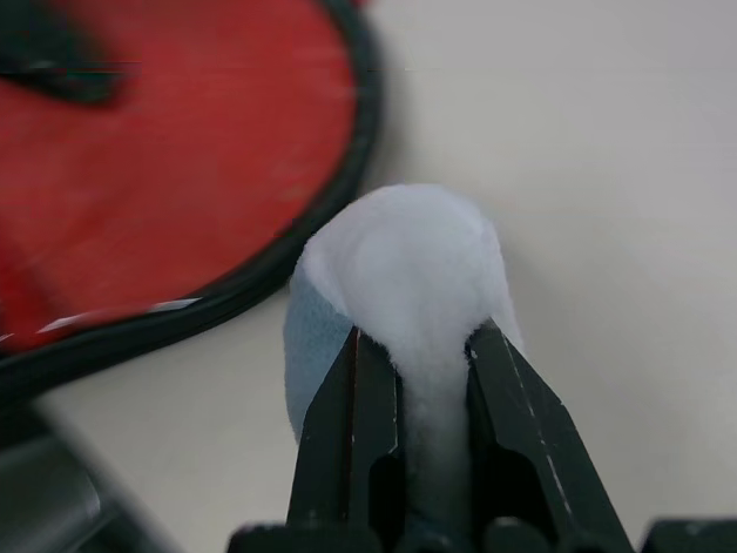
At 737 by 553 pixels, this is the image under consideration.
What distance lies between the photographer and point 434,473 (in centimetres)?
6.7

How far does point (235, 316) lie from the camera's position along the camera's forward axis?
6.70 inches

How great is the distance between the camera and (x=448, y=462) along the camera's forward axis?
0.221ft

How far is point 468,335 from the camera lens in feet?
0.24

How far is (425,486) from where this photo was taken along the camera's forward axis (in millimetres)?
67

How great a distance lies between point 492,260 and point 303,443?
0.149 feet

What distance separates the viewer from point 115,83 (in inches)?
7.15

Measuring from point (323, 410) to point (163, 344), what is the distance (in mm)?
123

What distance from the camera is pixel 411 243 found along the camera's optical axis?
3.12 inches

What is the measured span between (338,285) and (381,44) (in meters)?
0.16

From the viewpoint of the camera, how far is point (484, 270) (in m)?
0.08

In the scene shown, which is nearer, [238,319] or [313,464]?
[313,464]

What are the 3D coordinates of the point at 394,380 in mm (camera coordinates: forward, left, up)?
(67, -4, -15)

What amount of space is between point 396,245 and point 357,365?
0.87 inches

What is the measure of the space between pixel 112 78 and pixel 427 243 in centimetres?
16.9

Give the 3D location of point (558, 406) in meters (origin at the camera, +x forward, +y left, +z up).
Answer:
(0.066, -0.027, -0.018)

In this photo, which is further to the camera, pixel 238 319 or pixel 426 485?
pixel 238 319

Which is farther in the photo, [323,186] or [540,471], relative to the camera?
[323,186]

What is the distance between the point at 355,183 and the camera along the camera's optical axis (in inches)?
7.06

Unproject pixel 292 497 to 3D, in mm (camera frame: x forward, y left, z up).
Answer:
(58, 9, -28)
